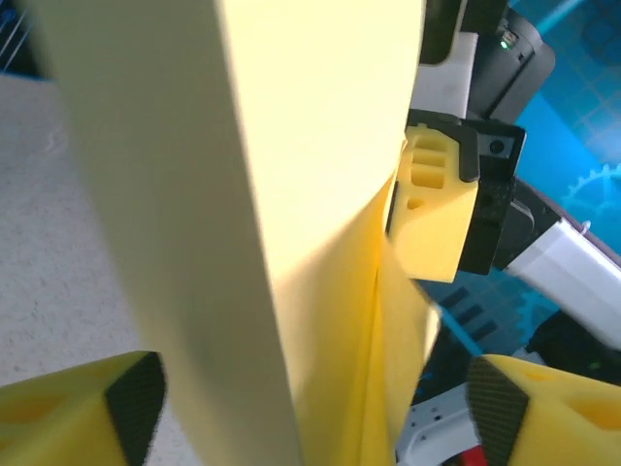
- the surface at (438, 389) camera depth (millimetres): 752
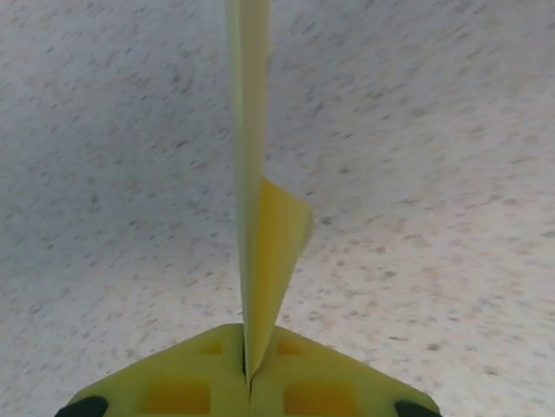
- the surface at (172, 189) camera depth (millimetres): 249
